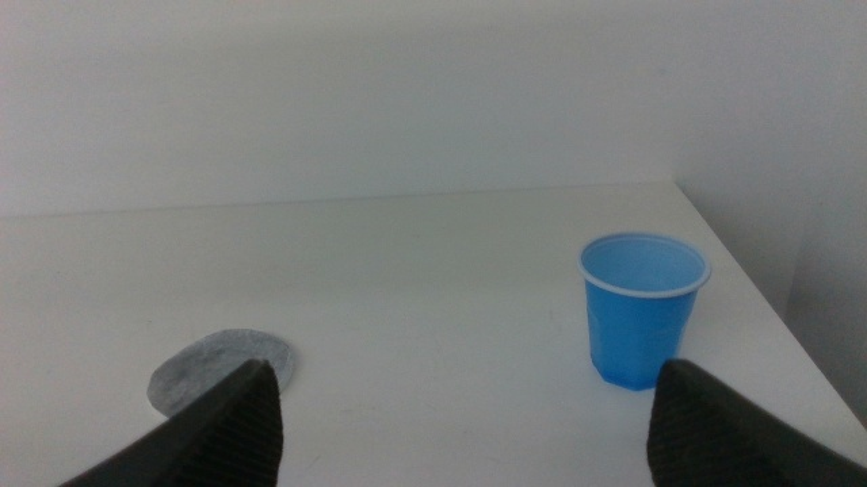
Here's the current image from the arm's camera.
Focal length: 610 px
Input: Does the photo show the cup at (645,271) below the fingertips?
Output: no
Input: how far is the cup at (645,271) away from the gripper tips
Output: 27.8 cm
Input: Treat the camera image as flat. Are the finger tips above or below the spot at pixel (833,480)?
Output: above
